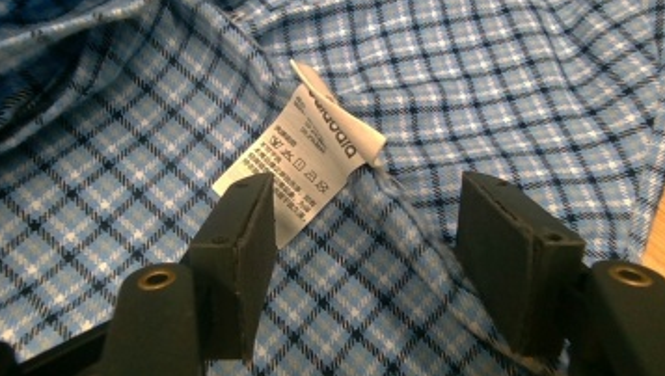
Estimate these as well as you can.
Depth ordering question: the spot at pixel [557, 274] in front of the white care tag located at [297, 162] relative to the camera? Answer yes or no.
Yes
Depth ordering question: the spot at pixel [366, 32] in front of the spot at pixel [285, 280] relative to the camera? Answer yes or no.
No
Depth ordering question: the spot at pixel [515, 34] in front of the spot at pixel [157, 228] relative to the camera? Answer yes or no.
No
